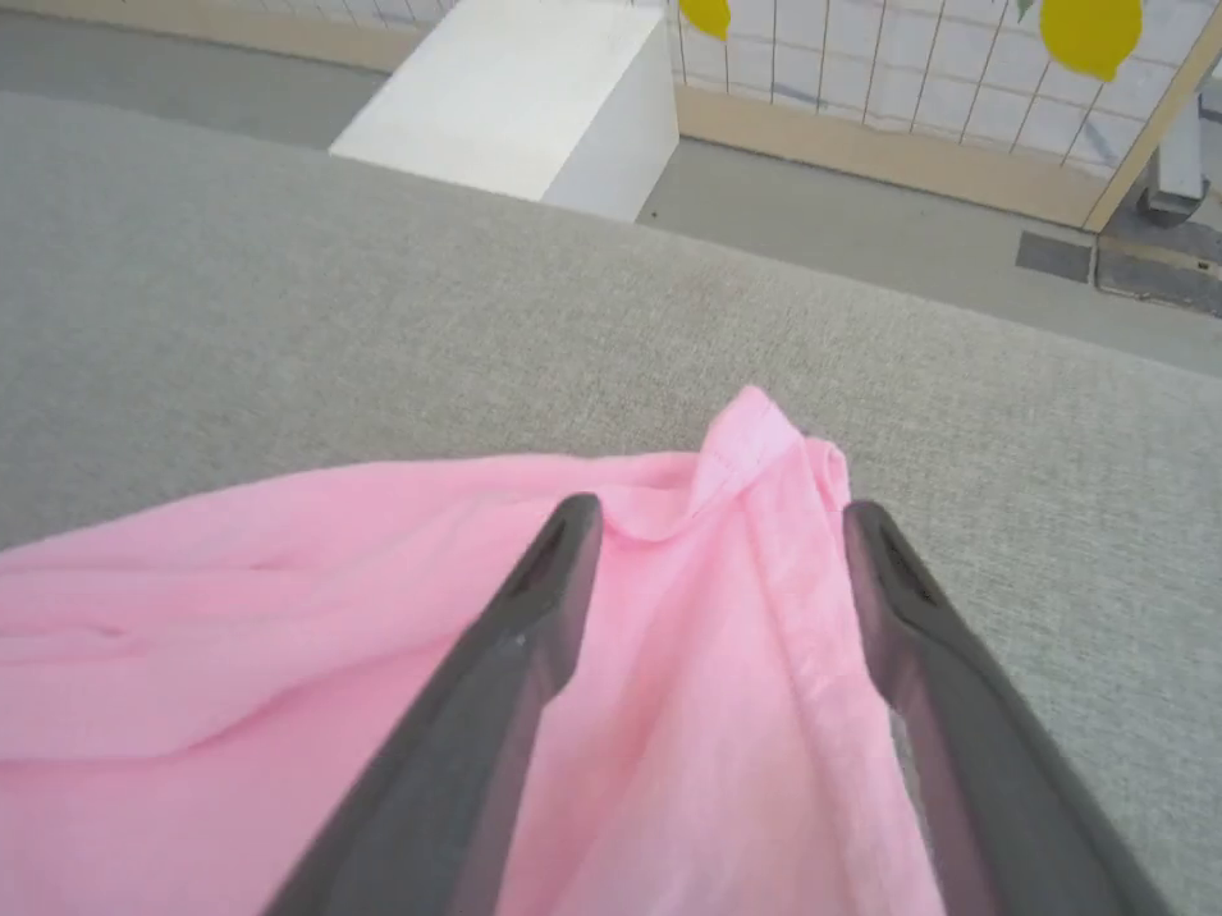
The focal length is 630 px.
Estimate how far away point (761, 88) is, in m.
0.647
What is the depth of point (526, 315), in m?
0.198
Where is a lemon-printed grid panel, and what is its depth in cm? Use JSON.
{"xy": [969, 77], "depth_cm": 55.7}
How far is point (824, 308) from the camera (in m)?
0.202
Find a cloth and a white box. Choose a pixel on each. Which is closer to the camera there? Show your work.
Cloth: pixel (200, 717), depth: about 12.8 cm
White box: pixel (521, 101), depth: about 56.9 cm
Comparison: 12.8 < 56.9
Answer: cloth
